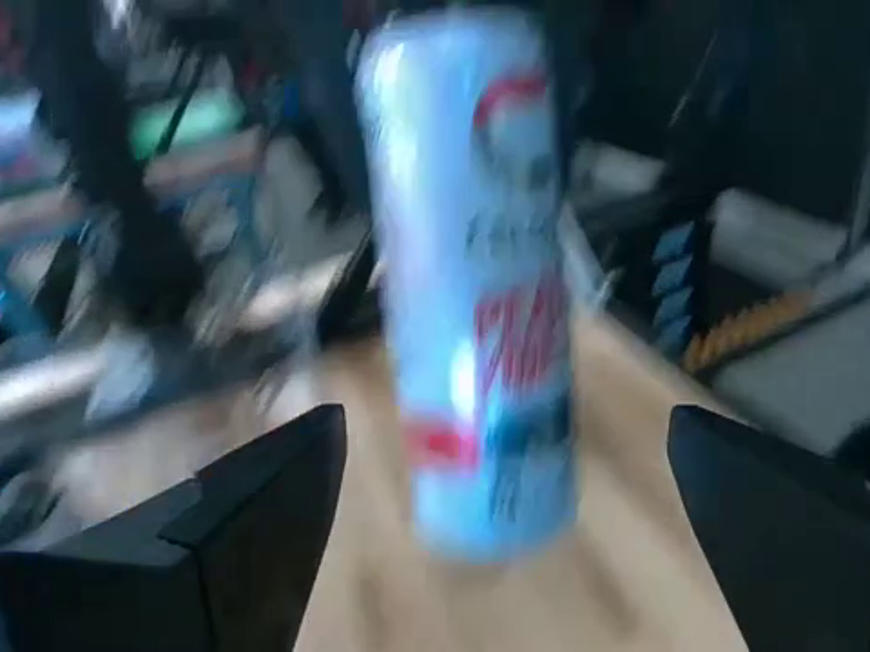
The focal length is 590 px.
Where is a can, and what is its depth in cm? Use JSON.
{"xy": [455, 93], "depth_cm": 15.6}
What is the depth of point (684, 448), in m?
0.10
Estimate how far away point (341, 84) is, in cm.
17.8
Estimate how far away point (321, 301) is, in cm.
57.6
